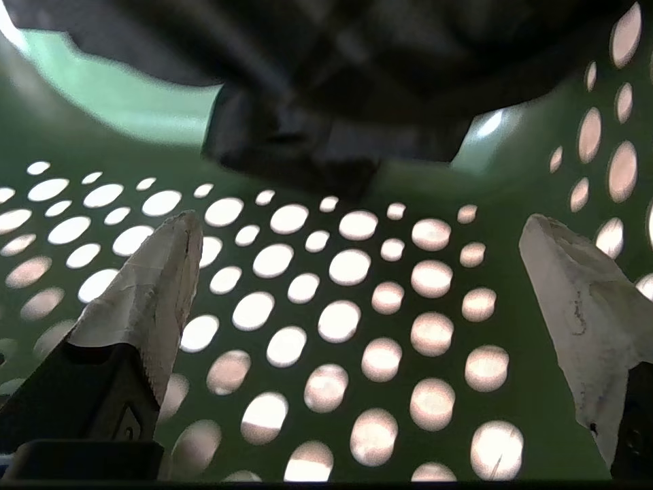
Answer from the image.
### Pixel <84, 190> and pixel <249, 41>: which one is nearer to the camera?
Pixel <249, 41>.

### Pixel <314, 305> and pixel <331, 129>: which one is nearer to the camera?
Pixel <314, 305>.

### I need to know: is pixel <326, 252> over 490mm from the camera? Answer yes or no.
No.

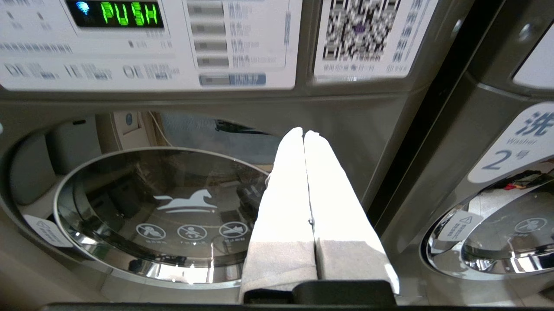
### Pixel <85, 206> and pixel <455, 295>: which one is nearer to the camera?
Pixel <85, 206>.

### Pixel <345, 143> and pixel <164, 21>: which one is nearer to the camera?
Pixel <164, 21>.

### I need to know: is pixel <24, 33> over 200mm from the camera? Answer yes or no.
Yes.

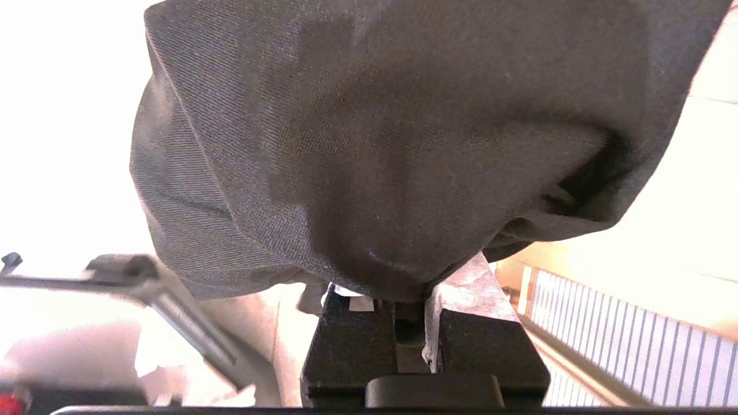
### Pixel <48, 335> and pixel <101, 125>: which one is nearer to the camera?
Pixel <48, 335>.

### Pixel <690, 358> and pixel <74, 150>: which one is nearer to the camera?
Pixel <690, 358>.

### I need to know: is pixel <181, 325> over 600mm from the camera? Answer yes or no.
No.

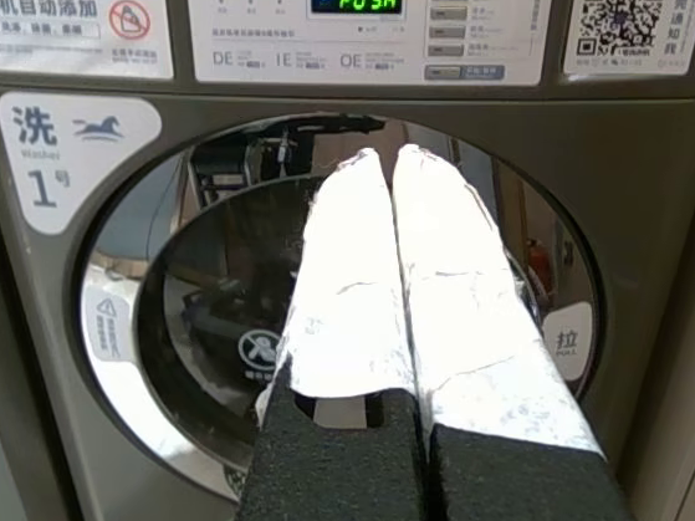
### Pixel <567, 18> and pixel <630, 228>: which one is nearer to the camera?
Pixel <567, 18>.

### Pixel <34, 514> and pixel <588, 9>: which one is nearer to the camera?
Pixel <588, 9>.

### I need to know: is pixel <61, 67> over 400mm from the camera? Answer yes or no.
Yes.

